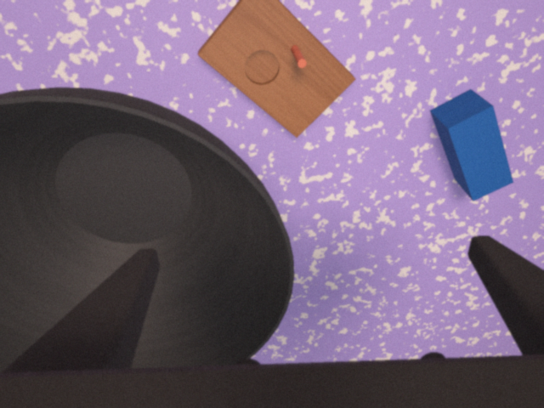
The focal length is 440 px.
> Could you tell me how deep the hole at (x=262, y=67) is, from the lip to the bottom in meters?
0.004
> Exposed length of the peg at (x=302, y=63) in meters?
0.031
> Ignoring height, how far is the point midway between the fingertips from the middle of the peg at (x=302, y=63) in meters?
0.024
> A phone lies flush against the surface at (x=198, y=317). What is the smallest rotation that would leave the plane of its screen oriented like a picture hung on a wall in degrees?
32
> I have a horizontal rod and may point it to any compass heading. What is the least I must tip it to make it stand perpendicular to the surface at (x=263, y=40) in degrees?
90
